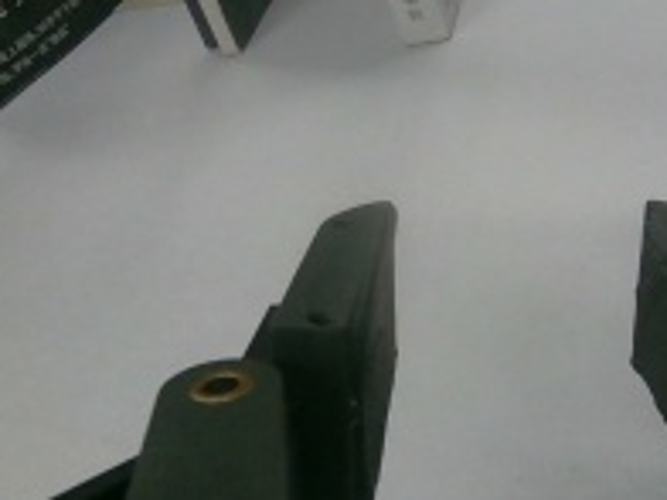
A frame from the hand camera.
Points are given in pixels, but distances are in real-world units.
| range the point at (83,178) to the point at (495,290) | 17 centimeters. |
| range the point at (658,25) to the point at (546,100) | 4 centimeters. |
| range the point at (600,15) to the point at (318,175) | 10 centimeters. |
